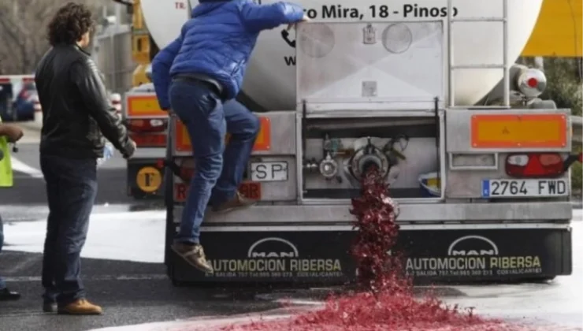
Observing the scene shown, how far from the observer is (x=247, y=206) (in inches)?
466

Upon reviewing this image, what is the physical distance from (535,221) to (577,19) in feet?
14.5

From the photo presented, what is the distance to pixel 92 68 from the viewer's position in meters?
11.0

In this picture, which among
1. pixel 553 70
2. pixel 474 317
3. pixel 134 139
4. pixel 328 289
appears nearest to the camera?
pixel 474 317

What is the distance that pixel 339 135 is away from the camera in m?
12.1

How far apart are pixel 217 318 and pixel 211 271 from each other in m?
0.67

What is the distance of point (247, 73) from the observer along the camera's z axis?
1246 centimetres

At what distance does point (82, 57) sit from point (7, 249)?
4.87 m

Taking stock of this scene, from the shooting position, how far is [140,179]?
61.9 feet

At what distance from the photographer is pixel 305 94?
11858mm

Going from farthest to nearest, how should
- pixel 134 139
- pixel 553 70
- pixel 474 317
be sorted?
pixel 553 70
pixel 134 139
pixel 474 317

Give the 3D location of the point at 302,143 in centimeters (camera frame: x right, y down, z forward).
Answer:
(7, -13, 1188)

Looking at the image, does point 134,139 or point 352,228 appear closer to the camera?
point 352,228

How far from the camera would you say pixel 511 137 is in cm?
1168

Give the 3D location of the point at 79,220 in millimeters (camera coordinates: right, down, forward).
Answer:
(-1142, 294, 11160)

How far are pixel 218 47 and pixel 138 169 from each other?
804 cm

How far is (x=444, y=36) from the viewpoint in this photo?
463 inches

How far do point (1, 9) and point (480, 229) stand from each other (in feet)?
193

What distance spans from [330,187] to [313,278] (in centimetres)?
54

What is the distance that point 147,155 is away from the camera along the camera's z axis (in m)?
19.3

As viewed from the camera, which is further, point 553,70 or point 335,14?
point 553,70

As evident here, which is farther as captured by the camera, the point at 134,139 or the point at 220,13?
the point at 134,139

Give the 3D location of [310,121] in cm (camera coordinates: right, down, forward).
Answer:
(11, -25, 1192)
